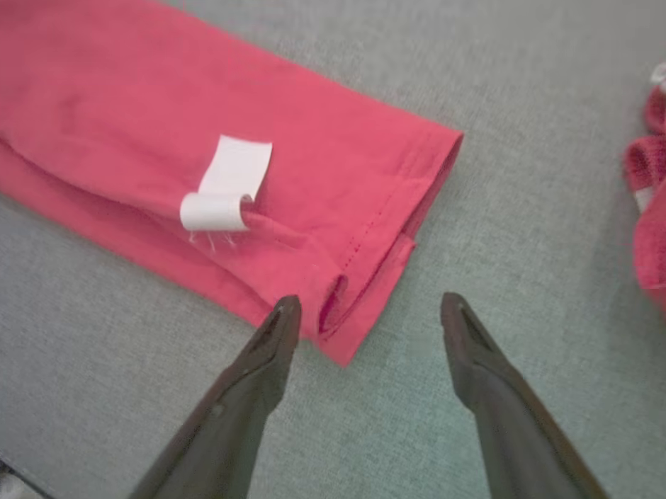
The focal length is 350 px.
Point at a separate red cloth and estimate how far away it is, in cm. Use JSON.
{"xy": [88, 88], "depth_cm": 17.5}
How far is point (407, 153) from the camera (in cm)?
15.9
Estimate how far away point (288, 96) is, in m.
0.17
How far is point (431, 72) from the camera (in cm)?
18.4
